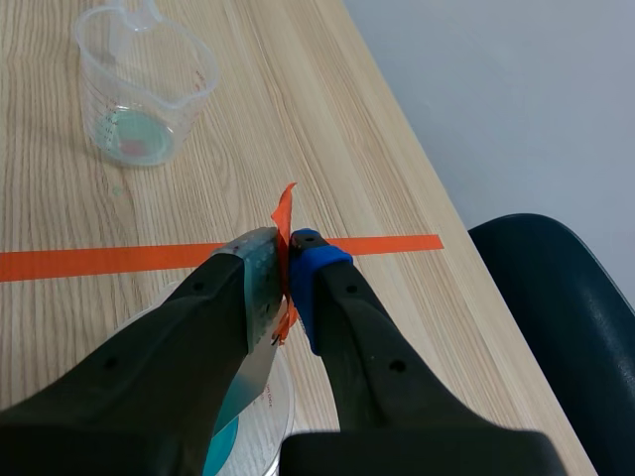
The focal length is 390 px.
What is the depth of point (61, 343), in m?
0.220
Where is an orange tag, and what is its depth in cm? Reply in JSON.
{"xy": [285, 235], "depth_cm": 12.6}
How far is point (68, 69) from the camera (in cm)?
32.5
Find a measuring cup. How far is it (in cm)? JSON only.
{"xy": [149, 71], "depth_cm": 32.4}
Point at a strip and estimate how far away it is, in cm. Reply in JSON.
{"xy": [58, 263], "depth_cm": 24.1}
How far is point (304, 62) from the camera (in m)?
0.521
